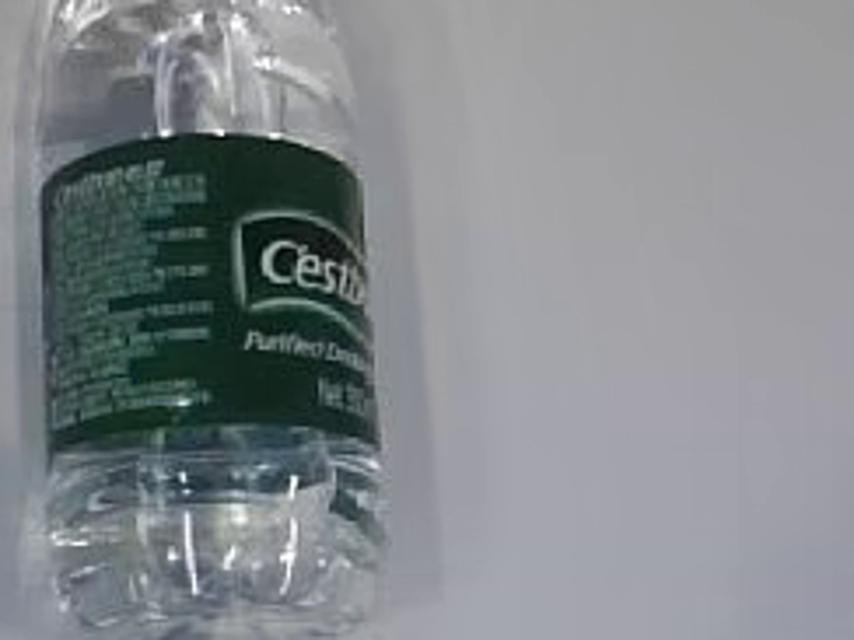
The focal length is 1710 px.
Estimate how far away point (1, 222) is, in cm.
35.0
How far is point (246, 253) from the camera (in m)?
0.293
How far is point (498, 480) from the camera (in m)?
0.349
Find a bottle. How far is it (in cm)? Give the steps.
Location: (211, 414)
Opposite edges: (40, 196), (359, 190)
Apparent span = √((359 − 40)² + (196 − 190)²) = 319 px
Physical span ≈ 5.8 cm
Depth = focal length × physical span / apparent span = 1710 × 5.8 / 319 = 31.1 cm
